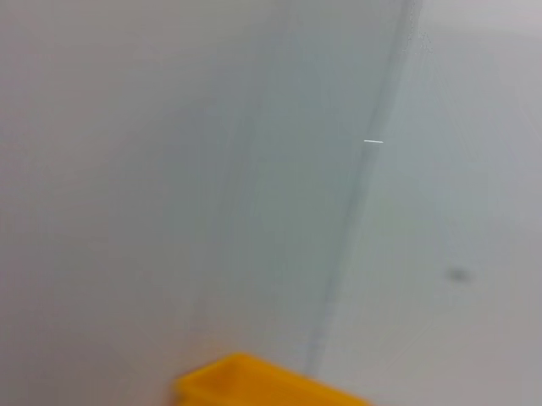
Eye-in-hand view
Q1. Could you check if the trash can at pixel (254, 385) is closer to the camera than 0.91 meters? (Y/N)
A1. Y

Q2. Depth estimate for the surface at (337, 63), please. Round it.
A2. 0.71 meters

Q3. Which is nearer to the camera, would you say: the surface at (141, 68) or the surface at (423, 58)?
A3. the surface at (141, 68)

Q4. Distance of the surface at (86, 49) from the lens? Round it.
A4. 0.38 meters

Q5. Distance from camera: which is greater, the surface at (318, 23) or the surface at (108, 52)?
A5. the surface at (318, 23)

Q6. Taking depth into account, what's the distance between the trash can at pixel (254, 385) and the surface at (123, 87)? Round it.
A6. 0.43 meters

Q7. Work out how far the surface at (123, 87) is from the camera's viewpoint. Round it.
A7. 0.41 meters

